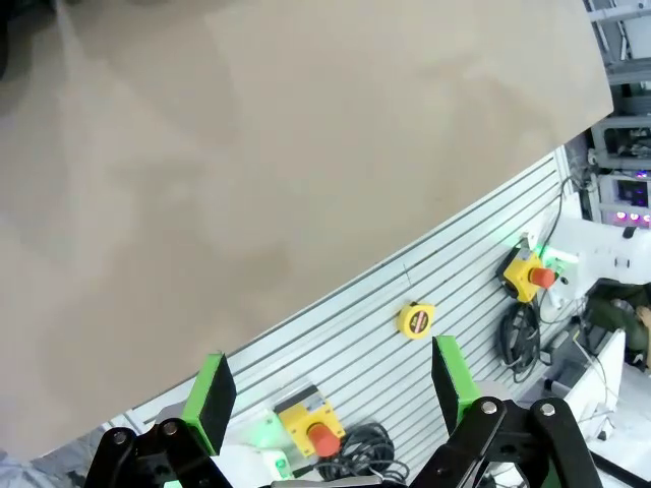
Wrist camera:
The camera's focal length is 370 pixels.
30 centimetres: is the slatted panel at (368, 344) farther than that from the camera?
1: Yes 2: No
1

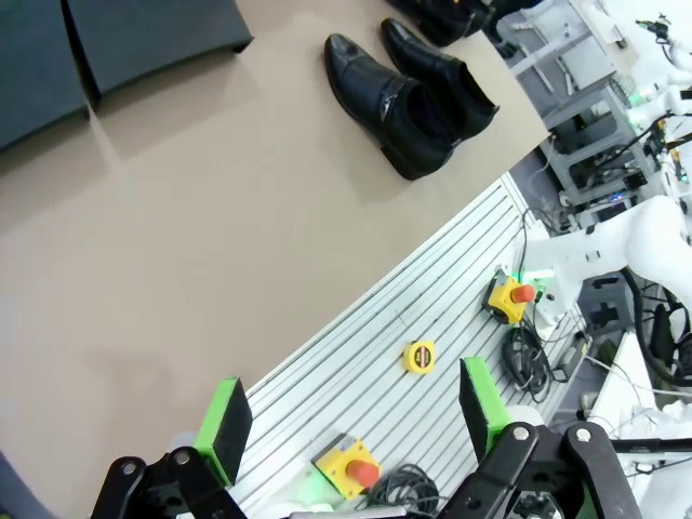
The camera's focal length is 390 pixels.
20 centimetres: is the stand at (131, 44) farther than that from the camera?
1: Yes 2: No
1

